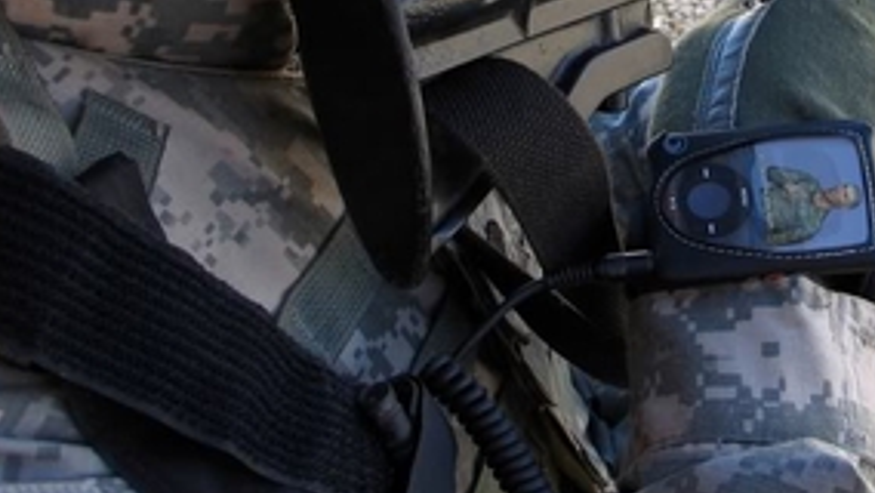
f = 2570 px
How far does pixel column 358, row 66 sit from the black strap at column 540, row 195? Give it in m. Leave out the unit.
0.092
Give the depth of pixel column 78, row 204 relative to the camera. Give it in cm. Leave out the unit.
80.9
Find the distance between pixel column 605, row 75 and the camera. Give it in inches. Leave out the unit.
39.4
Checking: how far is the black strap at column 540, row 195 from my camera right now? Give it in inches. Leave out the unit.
37.1
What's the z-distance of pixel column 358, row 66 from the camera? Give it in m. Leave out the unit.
0.892
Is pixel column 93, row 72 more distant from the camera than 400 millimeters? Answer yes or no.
Yes
